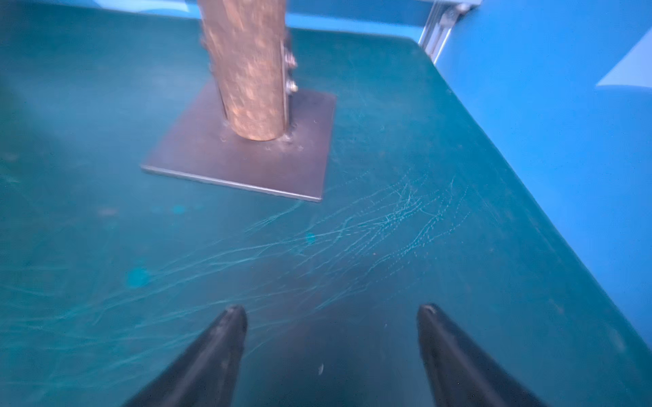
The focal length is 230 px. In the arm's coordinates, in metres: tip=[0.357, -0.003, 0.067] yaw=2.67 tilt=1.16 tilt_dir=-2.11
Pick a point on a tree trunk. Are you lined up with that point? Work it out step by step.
Tree trunk: at (247, 70)
Going straight down, the gripper lands at: (320, 350)
Gap right in the picture ≈ -0.067 m
Gap up in the picture ≈ 0.152 m
Picture right, in the arm's axes = (cos(yaw), sin(yaw)) = (cos(2.67), sin(2.67)) = (-0.891, 0.454)
Picture up, in the arm's axes = (-sin(yaw), cos(yaw)) = (-0.454, -0.891)
Move = gap right * picture right + gap up * picture up = -0.067 * (-0.891, 0.454) + 0.152 * (-0.454, -0.891) = (-0.009, -0.166) m
Goal = tip + move = (0.357, -0.003) + (-0.009, -0.166) = (0.348, -0.169) m
Length of the move = sqrt((-0.009)^2 + (-0.166)^2) = 0.166 m
Lined up (within 0.02 m)? 0.166 >= 0.02, so no
